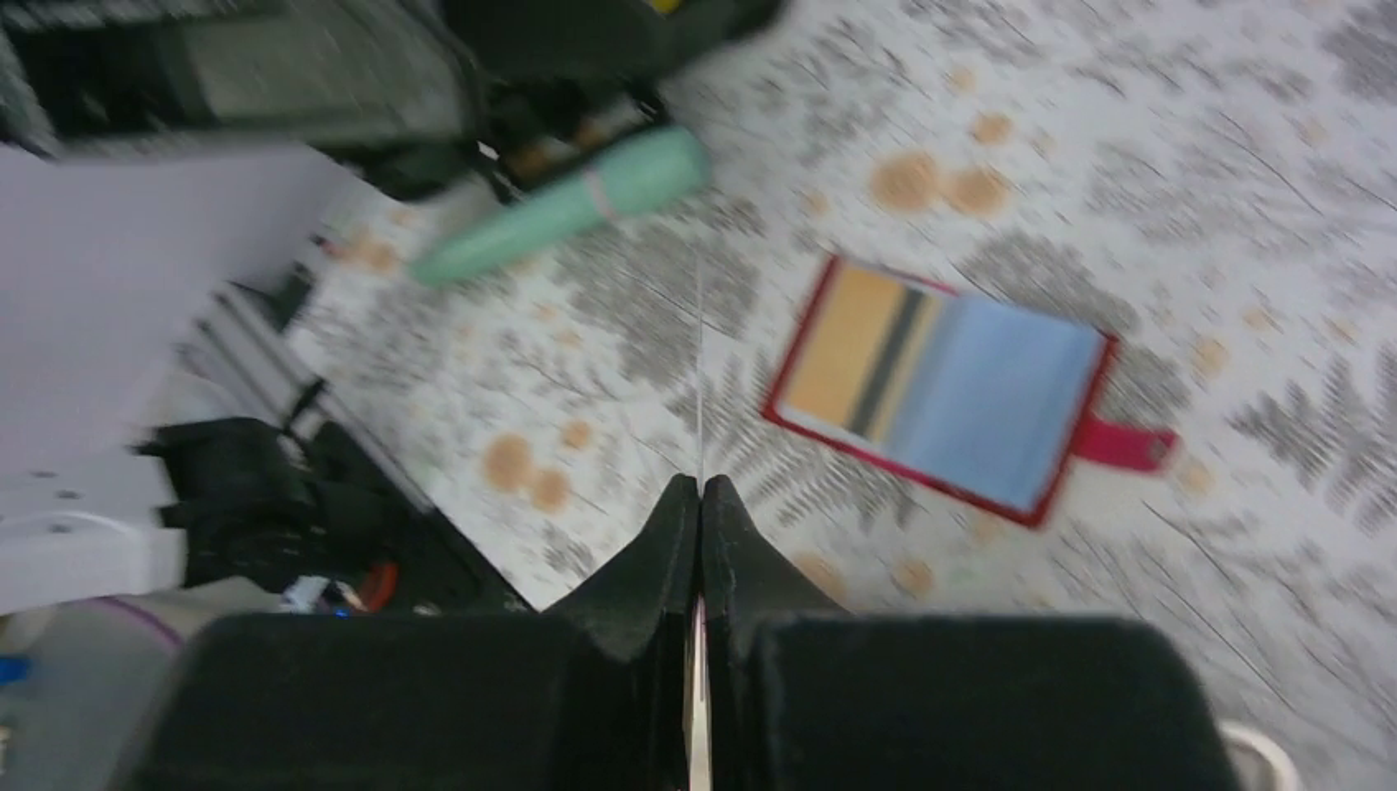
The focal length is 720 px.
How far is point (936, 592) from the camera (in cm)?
35.4
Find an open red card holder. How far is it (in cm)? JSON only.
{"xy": [1124, 445], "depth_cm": 33.6}
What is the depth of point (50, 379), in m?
0.580
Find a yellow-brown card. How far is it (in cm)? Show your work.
Location: (845, 345)
Edges: (831, 426), (893, 275)
Size in pixels = sqrt((893 - 831)^2 + (426 - 275)^2) = 163 px
Physical size ≈ 9.0 cm
Depth = focal length * physical size / size in pixels = 720 * 9.0 / 163 = 39.8 cm
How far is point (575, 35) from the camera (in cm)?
20.3
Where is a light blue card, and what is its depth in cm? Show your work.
Location: (1009, 404)
Edges: (959, 487), (1028, 311)
Size in pixels = sqrt((1028 - 959)^2 + (487 - 311)^2) = 189 px
Physical size ≈ 9.6 cm
Depth = focal length * physical size / size in pixels = 720 * 9.6 / 189 = 36.6 cm
